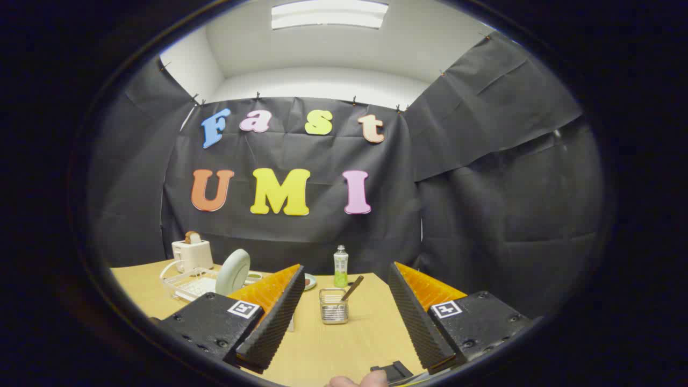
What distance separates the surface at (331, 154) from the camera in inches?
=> 42.8 inches.
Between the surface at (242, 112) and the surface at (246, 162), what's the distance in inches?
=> 21.2 inches.
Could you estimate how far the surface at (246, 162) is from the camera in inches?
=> 37.2 inches.
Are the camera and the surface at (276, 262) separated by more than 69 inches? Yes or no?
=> No.
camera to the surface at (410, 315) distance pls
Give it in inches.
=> 3.1 inches.
